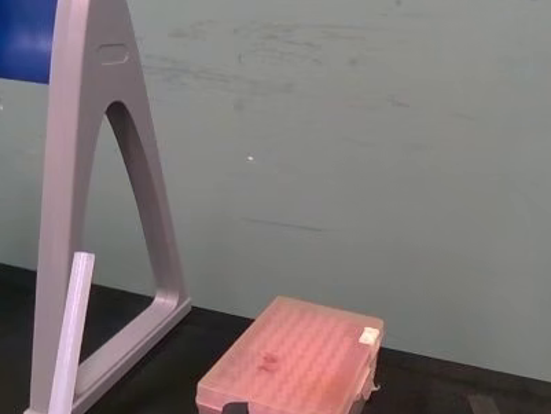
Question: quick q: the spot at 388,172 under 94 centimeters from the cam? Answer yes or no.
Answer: Yes

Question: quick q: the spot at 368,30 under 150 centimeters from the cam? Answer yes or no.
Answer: Yes

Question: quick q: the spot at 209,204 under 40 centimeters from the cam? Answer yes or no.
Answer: No

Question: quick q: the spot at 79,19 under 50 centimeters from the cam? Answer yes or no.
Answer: Yes

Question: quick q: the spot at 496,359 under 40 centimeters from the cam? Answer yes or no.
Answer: No

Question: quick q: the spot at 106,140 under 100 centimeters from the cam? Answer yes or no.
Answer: Yes

